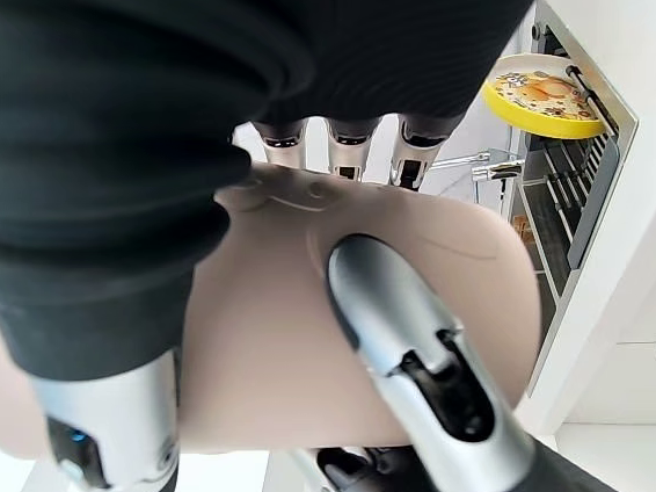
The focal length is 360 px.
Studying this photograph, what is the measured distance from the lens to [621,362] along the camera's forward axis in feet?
2.180

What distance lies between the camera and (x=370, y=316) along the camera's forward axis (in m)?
0.089

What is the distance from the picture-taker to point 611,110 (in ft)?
1.336

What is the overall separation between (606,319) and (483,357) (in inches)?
22.89

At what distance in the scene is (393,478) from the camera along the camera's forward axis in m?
0.123

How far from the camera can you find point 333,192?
0.112m

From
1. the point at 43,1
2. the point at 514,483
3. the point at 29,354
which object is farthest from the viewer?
the point at 514,483

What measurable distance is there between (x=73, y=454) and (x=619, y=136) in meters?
0.497

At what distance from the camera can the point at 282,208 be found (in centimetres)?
10.6

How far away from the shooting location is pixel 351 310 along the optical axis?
0.090 m

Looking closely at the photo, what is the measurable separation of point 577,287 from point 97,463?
2.036ft

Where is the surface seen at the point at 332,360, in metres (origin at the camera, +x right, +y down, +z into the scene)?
(0.001, 0.032, 0.099)

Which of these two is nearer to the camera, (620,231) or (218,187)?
(218,187)

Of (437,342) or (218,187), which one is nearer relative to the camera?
(218,187)

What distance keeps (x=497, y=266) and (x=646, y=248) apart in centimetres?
42.5

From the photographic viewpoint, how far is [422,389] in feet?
0.288

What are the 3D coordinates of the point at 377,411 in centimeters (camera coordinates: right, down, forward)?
(1.4, 4.9, 10.6)
